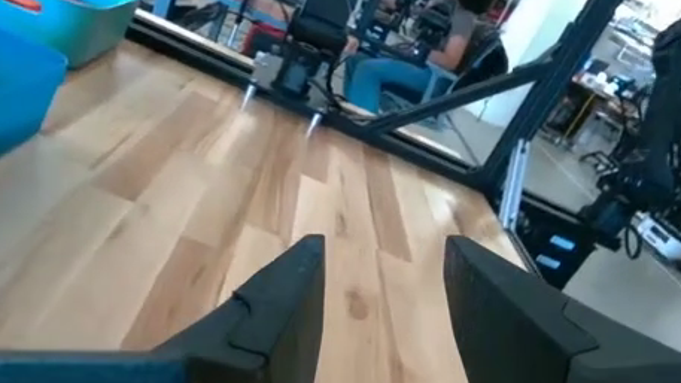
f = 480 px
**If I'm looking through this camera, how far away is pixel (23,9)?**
Roughly 47.8 centimetres from the viewpoint.

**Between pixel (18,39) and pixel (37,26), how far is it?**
11.6 centimetres

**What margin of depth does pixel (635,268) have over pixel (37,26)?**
Roughly 293.5 centimetres farther from the camera.

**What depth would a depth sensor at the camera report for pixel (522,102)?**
Somewhere near 76.6 centimetres.

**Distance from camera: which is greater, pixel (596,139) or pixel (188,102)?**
Pixel (596,139).

